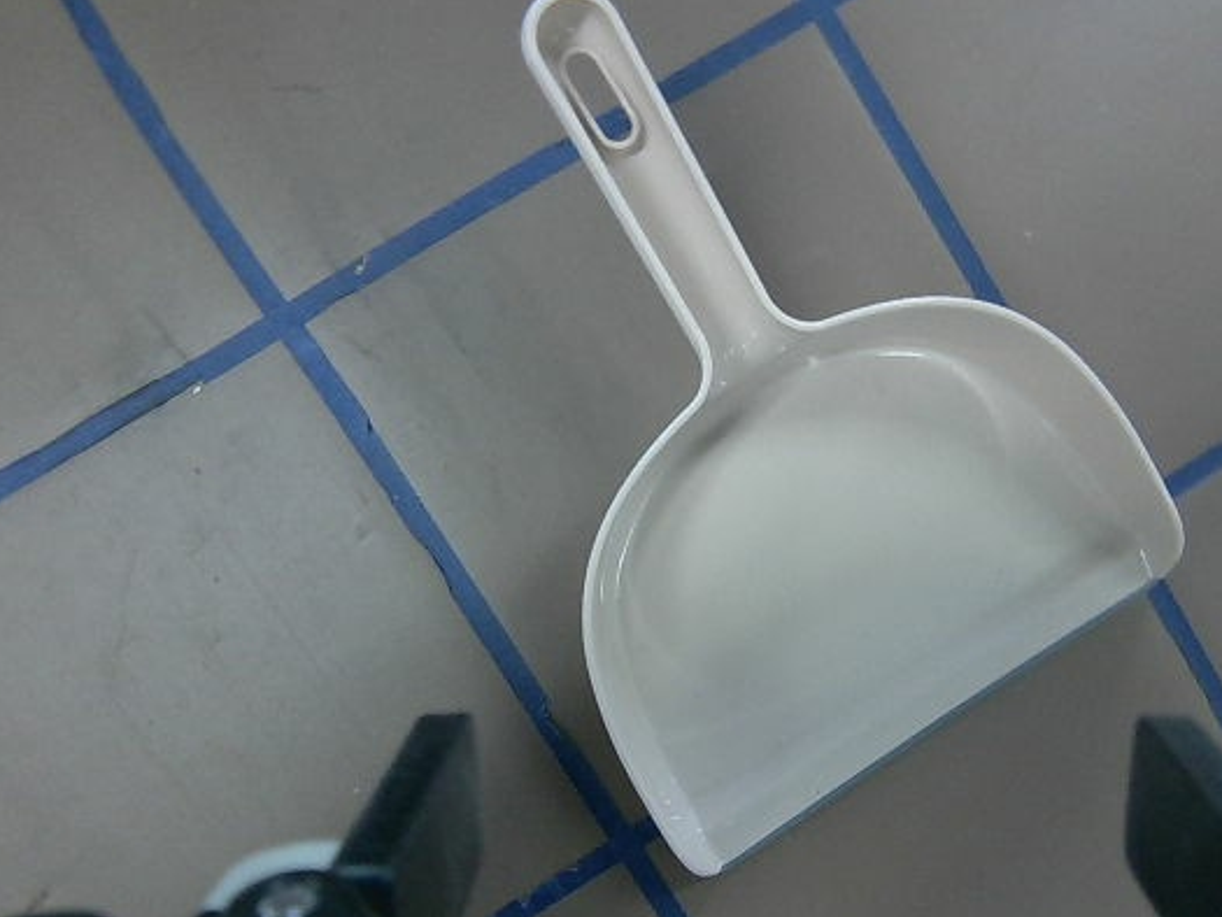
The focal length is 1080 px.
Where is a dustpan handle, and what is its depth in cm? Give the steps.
Position in the image: (585, 61)
Endpoints: (607, 201), (691, 155)
Apparent size = √((691 - 607)² + (201 - 155)²) = 96 px
True size ≈ 3.6 cm
Depth = focal length · true size / apparent size = 1080 · 3.6 / 96 = 40.5 cm
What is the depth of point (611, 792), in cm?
41.6
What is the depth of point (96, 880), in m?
0.40
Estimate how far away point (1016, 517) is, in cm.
43.2
